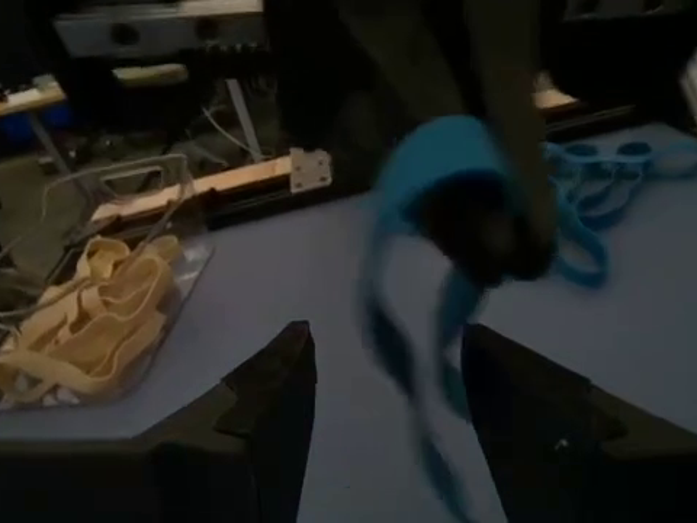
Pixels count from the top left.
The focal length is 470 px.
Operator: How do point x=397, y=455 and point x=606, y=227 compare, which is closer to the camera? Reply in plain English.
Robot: Point x=397, y=455.
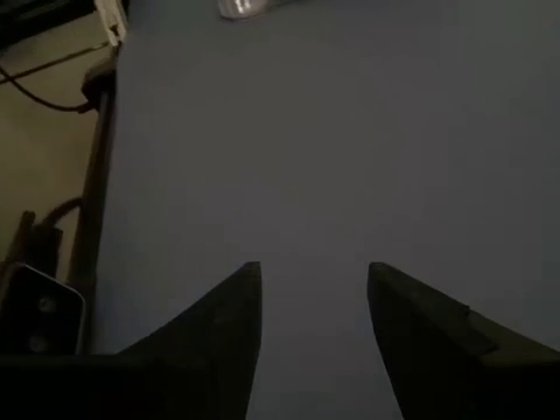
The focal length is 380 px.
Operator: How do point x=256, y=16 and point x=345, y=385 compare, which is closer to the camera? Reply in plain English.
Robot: Point x=345, y=385.
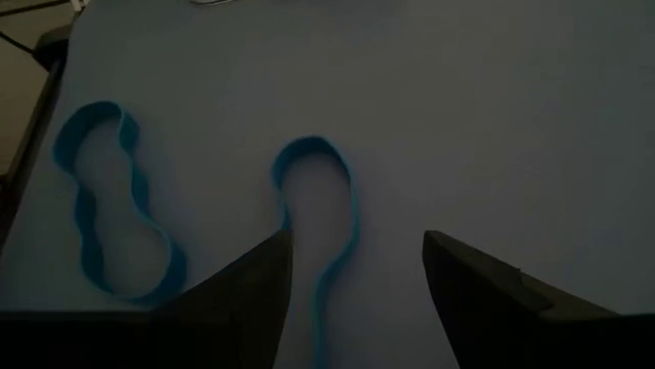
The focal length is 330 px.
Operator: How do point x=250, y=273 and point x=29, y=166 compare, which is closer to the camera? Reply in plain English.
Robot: Point x=250, y=273.
